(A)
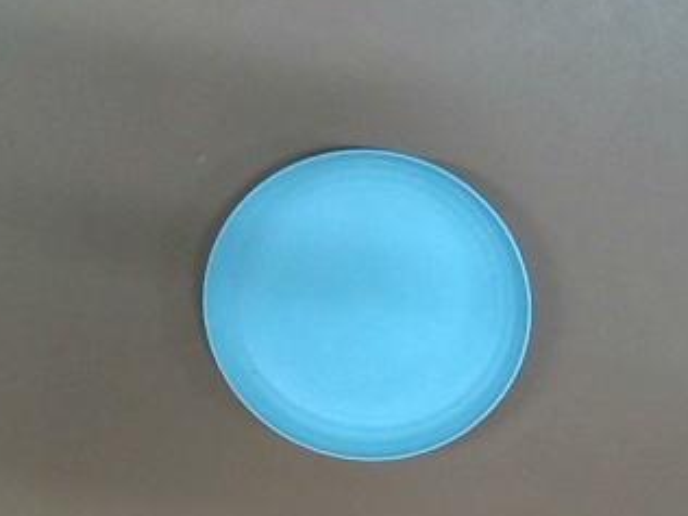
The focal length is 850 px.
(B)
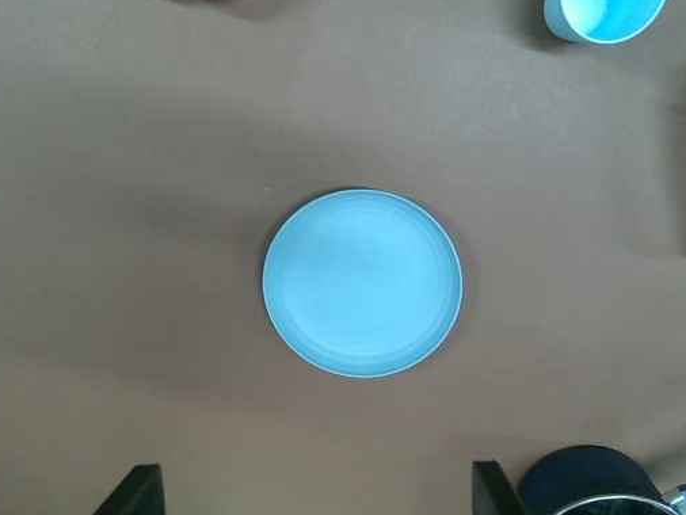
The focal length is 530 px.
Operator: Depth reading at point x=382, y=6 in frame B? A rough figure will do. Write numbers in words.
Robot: four hundred seventy millimetres
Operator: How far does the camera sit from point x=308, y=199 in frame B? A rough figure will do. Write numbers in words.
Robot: five hundred twenty-five millimetres
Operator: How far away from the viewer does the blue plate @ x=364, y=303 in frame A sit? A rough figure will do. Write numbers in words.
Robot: five hundred twenty-seven millimetres
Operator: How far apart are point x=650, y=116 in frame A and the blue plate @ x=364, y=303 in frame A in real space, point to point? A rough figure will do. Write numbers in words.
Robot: two hundred one millimetres
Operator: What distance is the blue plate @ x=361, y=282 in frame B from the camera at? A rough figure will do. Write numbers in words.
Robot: five hundred forty millimetres
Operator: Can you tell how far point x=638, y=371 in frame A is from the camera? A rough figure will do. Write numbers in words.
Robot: five hundred twenty-one millimetres
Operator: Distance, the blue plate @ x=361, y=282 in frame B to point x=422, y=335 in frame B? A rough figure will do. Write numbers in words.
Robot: eighty-six millimetres
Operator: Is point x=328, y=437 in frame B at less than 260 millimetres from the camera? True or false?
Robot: false
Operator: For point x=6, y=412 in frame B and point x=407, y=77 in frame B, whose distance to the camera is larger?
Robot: point x=6, y=412 in frame B
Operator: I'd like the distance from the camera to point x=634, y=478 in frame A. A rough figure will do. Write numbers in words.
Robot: five hundred forty-two millimetres
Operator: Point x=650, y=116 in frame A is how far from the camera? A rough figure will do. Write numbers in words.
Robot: four hundred eighty millimetres
